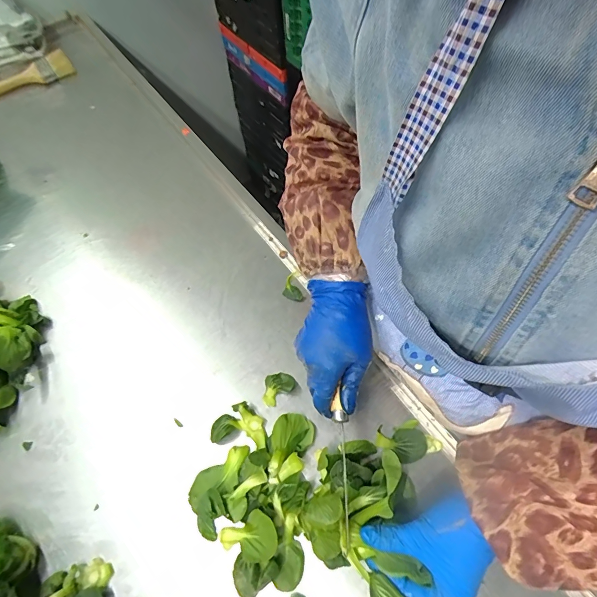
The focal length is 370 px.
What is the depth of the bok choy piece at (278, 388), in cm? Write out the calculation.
Opposite edges: (264, 384), (297, 384)
Physical size: about 4.1 cm
Apparent size = 297 - 264 = 33 px
Depth = focal length * physical size / apparent size = 370 * 4.1 / 33 = 46.0 cm
